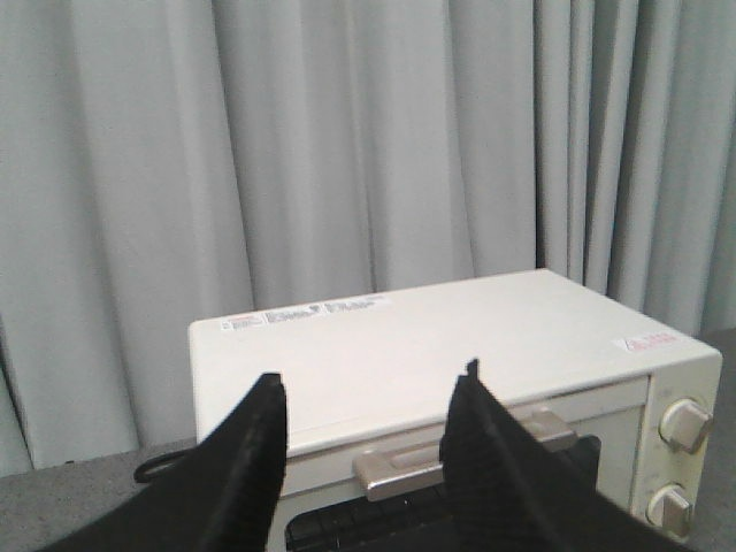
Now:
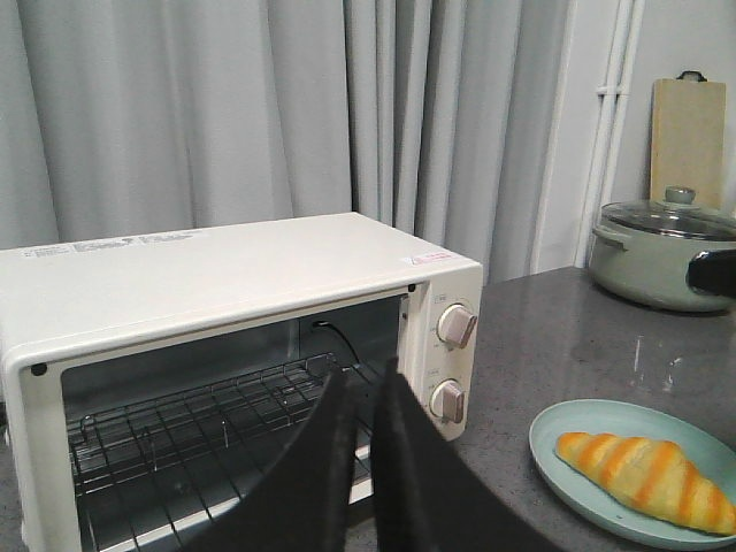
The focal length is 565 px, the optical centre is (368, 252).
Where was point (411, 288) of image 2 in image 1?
[629, 382]
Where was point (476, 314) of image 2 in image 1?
[711, 412]
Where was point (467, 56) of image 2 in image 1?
[673, 75]
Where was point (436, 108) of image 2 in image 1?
[635, 137]
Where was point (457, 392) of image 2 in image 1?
[683, 503]
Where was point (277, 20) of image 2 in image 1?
[458, 63]
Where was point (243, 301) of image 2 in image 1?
[434, 398]
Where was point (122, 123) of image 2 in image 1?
[309, 183]
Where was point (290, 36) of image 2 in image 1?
[471, 77]
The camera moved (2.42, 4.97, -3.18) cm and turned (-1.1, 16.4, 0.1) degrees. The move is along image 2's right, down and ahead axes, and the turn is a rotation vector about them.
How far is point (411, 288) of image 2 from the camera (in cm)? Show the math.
Match in image 1: (629, 382)
Lens distortion: small
With the camera's turn undone = (629, 382) rotated by (1.1, -16.4, -0.1) degrees = (451, 360)
Parallax in y = 360 − 288 = 72 px
Pixels from centre = 360 − 252 = 108 px
Depth = (focal length × move down − pixels from centre × move ahead) ÷ parallax = (565 × 4.97 − 108 × (-3.18)) ÷ 72 = (2808.05 − (-343.44)) ÷ 72 = 3151.49 ÷ 72 = 43.8 cm
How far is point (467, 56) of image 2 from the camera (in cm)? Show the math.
Match in image 1: (673, 75)
Lens distortion: small
With the camera's turn undone = (673, 75) rotated by (1.1, -16.4, -0.1) degrees = (489, 81)
Parallax in y = 81 − 56 = 25 px
Pixels from centre = 81 − 252 = -171 px
Depth = (focal length × move down − pixels from centre × move ahead) ÷ parallax = (565 × 4.97 − (-171) × (-3.18)) ÷ 25 = (2808.05 − 543.78) ÷ 25 = 2264.27 ÷ 25 = 90.6 cm
